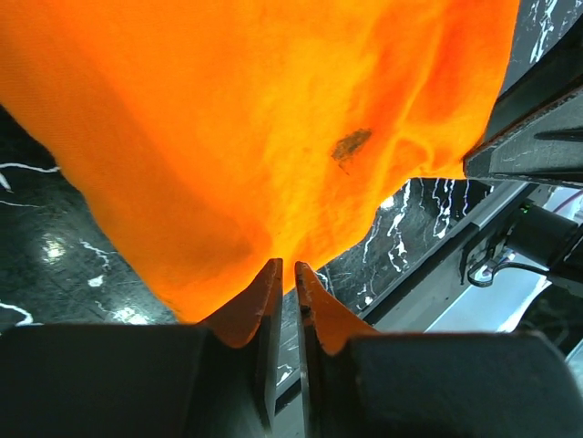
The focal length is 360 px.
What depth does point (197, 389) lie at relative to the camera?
0.039m

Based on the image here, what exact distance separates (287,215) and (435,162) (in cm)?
9.3

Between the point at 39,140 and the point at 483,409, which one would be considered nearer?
the point at 483,409

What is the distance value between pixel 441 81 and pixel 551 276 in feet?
1.144

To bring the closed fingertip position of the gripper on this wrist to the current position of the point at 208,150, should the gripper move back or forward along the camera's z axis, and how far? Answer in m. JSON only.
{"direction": "back", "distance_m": 0.018}

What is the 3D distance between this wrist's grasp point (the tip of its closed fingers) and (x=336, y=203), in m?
0.050

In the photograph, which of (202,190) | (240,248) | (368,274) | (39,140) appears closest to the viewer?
(39,140)

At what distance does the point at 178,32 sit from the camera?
4.27 inches

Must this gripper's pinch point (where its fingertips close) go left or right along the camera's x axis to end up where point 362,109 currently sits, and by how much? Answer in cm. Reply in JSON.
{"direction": "right", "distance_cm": 3.5}

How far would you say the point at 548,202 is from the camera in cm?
51.0

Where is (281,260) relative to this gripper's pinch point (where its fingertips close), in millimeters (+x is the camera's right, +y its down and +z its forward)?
(-3, -3, 1)

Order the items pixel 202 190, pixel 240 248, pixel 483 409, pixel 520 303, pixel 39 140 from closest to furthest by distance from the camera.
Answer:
pixel 483 409, pixel 39 140, pixel 202 190, pixel 240 248, pixel 520 303

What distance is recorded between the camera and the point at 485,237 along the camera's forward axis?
41.4cm

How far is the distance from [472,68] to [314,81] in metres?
0.077

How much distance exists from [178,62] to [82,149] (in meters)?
0.040

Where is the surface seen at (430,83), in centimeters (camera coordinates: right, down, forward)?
(6.6, -6.7, 17.0)

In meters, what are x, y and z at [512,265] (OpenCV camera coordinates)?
(0.283, 0.055, 0.454)

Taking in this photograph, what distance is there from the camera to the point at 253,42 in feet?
0.400

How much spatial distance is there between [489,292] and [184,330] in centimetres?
64.5

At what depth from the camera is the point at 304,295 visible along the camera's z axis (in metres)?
0.105

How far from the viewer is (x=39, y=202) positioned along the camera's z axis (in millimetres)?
128

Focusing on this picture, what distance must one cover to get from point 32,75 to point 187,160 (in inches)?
1.95

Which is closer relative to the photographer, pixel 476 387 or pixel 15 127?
pixel 476 387

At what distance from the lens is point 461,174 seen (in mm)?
200

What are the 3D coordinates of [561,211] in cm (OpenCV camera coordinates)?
(43.0, -1.8, 56.2)

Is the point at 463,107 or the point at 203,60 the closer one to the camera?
the point at 203,60

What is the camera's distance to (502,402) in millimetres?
30
